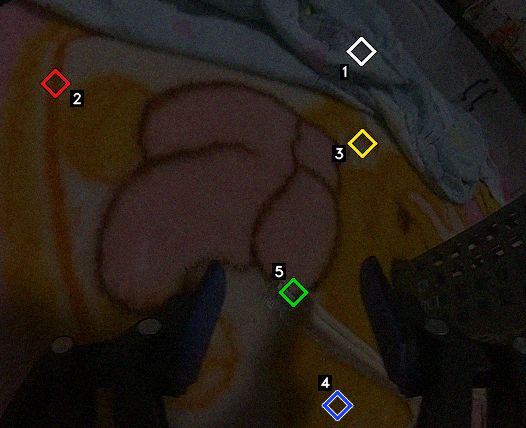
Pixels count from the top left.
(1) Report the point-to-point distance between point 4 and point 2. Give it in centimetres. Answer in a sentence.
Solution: It comes to 23.4 cm.
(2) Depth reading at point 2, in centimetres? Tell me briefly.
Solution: About 13.4 cm from the camera.
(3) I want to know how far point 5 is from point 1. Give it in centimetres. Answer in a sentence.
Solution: The distance is about 23.3 cm.
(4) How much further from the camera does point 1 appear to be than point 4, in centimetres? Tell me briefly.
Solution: 11.6 cm, approximately.
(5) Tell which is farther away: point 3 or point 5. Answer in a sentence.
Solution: Point 3 is more distant.
